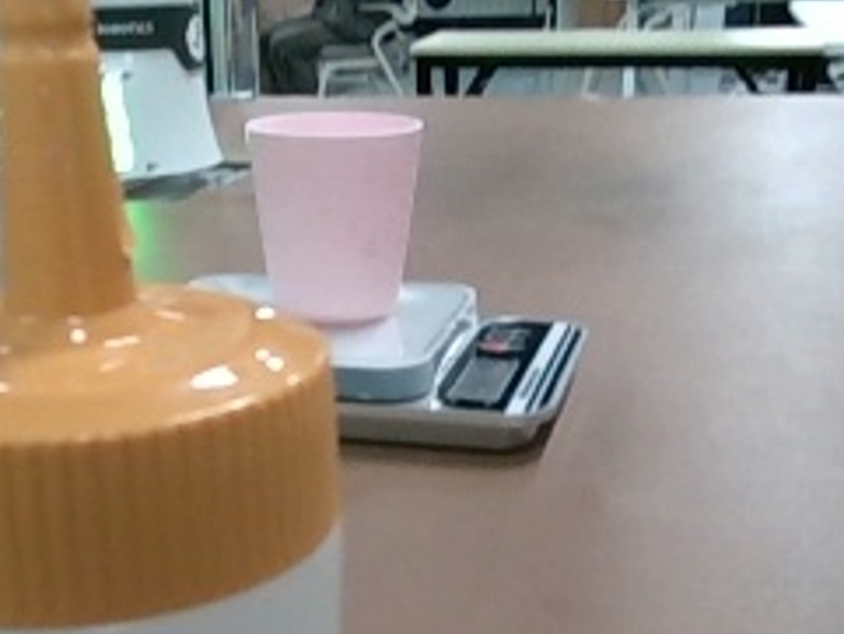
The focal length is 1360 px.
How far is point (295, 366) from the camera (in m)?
0.128
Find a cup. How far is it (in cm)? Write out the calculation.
Pixel: (334, 173)
Opposite edges: (260, 218), (411, 218)
Span in pixels = 411 - 260 = 151 px
True span ≈ 6.5 cm
Depth = focal length × true span / span in pixels = 1360 × 6.5 / 151 = 58.5 cm
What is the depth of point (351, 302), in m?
0.599
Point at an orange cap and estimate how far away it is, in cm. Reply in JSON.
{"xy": [75, 446], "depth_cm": 11.5}
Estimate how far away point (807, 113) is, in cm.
151.2
